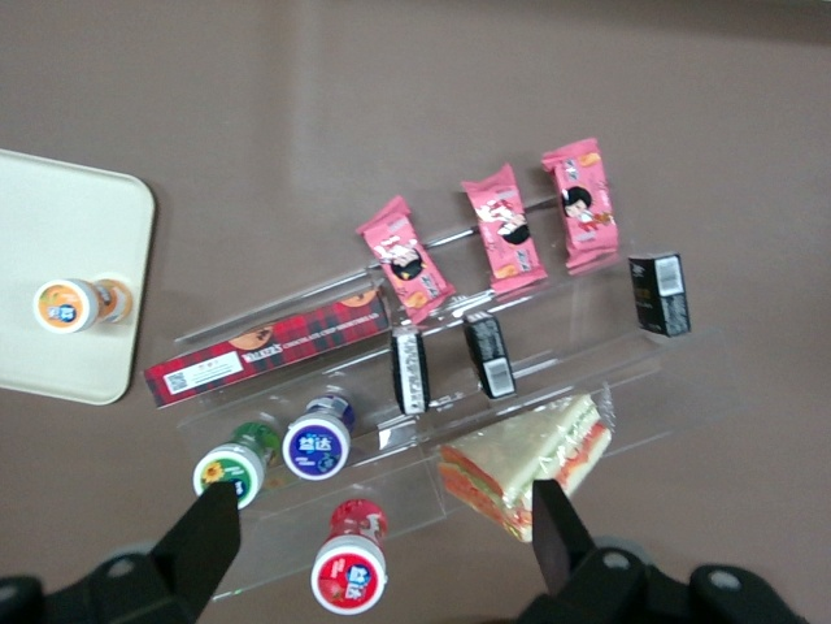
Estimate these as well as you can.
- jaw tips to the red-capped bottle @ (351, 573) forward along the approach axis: 0.192 m.
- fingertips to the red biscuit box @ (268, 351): 0.346 m.
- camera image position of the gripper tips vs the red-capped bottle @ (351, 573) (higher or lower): Higher.
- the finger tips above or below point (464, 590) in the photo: Above.
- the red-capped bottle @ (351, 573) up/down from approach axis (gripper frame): Down 0.165 m.
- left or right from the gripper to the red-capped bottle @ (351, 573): Left.
